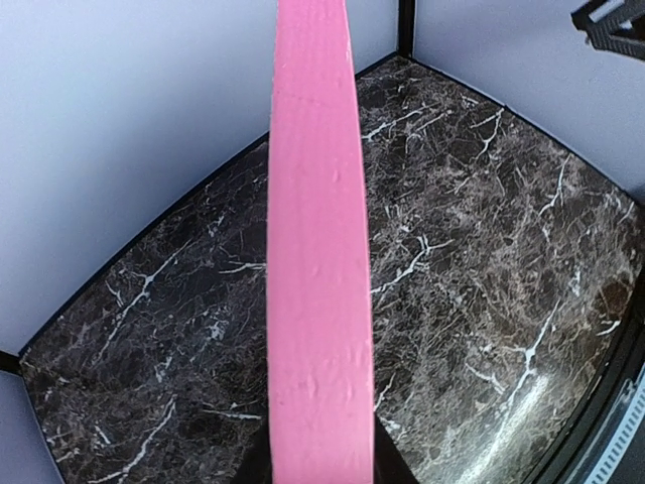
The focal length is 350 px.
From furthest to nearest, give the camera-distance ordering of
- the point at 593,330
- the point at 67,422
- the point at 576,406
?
1. the point at 67,422
2. the point at 593,330
3. the point at 576,406

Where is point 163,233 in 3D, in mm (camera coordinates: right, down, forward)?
(-269, -18, 581)

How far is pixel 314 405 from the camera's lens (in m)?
0.06

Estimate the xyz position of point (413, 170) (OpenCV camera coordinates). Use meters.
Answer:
(0.173, -0.125, 0.573)

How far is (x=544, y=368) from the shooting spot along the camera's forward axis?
15.14 inches

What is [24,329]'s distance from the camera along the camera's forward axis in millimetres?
505

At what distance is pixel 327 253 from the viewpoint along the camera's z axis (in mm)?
68

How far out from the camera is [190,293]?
51.7 centimetres

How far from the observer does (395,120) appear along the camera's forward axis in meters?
0.64

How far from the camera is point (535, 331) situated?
41.2 cm

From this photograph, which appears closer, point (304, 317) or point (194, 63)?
point (304, 317)

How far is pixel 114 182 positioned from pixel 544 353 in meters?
0.71

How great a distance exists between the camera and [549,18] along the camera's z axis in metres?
0.46

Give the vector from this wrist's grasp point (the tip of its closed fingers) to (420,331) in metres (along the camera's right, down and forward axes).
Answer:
(0.142, 0.065, 0.351)

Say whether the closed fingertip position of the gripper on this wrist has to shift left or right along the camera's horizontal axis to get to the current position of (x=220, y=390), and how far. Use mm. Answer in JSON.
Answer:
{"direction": "left", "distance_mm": 132}

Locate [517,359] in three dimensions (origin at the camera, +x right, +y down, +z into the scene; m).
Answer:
(0.280, 0.159, 0.400)

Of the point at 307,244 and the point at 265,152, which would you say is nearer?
the point at 307,244

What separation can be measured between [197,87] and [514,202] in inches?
22.23

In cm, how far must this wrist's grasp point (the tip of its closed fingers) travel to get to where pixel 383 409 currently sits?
35.6

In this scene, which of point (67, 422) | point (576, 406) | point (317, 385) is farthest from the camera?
point (67, 422)

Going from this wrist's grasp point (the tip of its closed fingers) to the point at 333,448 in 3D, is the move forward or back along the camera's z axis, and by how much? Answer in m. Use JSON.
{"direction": "back", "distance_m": 0.035}

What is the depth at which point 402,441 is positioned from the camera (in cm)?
37.7

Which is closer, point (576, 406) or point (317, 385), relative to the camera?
point (317, 385)

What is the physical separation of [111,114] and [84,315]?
353 millimetres

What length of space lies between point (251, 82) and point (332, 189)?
1.931 feet

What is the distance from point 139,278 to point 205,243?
134 mm

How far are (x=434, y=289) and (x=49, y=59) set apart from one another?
617mm
